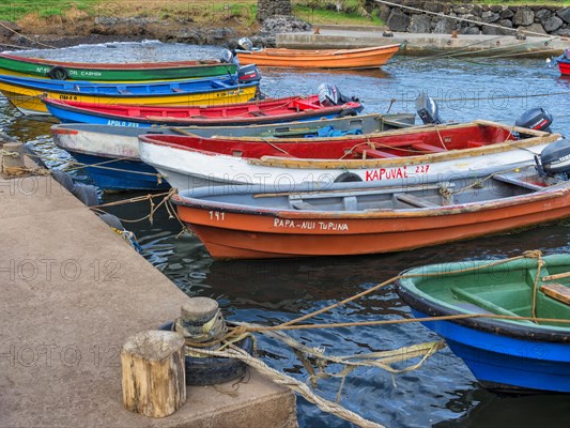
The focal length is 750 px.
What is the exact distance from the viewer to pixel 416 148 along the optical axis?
40.4 ft

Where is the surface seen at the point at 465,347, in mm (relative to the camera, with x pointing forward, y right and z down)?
(5950, 1446, 1066)

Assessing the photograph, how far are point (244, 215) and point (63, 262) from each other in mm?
2902

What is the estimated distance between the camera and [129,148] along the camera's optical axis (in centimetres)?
1240

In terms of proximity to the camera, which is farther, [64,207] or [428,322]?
[64,207]

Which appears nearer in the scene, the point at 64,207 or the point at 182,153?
the point at 64,207

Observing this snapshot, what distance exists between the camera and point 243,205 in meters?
8.99

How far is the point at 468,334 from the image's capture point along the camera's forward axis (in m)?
5.71

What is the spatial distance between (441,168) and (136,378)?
25.4 ft

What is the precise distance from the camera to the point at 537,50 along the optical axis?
1335 inches

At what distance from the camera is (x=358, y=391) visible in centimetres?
679

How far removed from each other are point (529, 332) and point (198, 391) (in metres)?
2.57

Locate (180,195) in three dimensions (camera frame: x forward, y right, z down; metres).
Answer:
(9.05, -1.27, -0.23)

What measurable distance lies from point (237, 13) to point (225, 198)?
1445 inches

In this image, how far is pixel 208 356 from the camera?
4568mm

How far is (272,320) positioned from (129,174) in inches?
210

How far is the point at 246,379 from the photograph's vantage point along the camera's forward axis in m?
4.70

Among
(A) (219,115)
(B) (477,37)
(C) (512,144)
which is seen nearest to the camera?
(C) (512,144)

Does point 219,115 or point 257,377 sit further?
point 219,115

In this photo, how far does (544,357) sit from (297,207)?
4535 mm

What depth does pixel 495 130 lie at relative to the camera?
12.8 meters

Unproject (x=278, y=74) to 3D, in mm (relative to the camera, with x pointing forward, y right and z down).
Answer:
(29880, -257, -5594)

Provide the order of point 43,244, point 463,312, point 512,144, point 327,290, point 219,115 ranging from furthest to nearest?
point 219,115 → point 512,144 → point 327,290 → point 43,244 → point 463,312
